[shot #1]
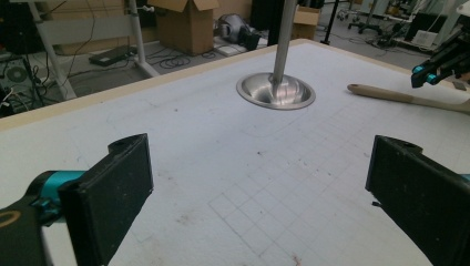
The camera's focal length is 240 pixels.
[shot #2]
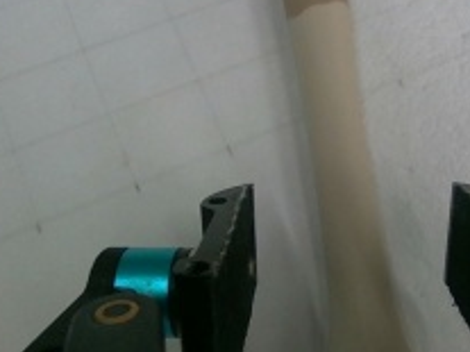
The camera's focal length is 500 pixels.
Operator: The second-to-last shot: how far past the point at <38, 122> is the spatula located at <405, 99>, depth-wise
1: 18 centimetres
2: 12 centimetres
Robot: 2
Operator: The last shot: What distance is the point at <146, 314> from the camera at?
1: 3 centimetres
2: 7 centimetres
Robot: 2
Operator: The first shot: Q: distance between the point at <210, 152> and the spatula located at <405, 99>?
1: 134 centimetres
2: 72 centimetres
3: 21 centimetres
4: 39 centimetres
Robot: 4
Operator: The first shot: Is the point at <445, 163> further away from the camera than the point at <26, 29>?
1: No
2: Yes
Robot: 1
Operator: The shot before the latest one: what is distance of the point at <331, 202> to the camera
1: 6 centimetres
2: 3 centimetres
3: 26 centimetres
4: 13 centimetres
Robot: 3
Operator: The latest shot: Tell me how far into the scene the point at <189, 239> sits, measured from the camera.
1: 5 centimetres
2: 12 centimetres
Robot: 2
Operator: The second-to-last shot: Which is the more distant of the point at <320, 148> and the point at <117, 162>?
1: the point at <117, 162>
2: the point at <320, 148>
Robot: 2
